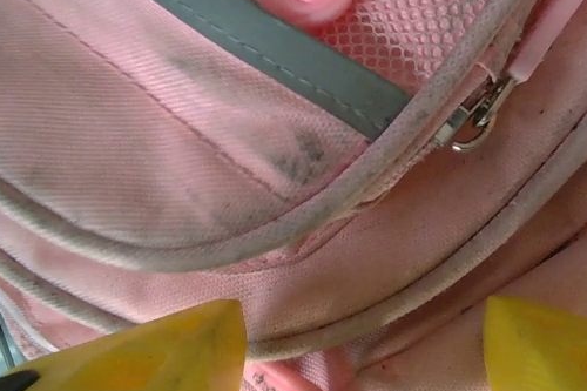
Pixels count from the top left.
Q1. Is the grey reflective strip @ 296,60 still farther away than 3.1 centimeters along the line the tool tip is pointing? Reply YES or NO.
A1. NO

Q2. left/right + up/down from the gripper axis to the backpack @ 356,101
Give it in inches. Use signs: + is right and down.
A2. -0.1, -1.7

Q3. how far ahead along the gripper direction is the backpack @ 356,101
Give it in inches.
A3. 0.4

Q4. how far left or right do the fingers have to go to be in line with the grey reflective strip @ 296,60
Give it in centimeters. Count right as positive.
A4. -1.2

